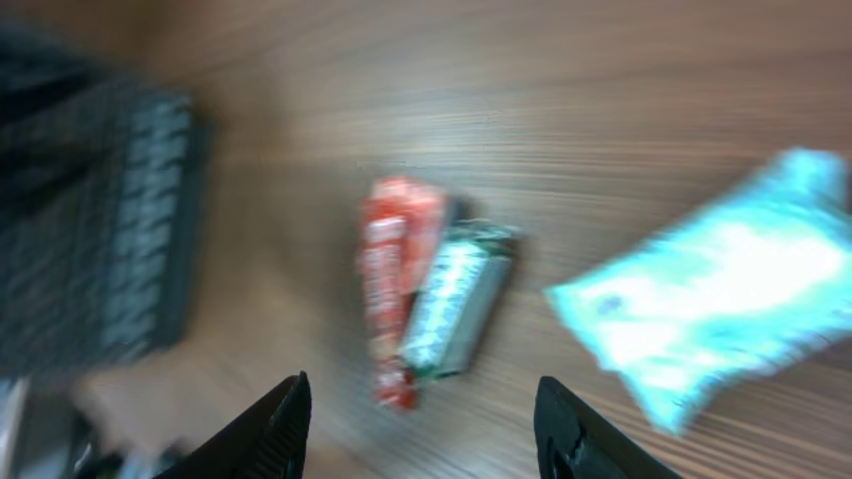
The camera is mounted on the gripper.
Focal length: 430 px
measured fingertip distance to the crinkled teal plastic packet @ (719, 313) (millimetres) = 145
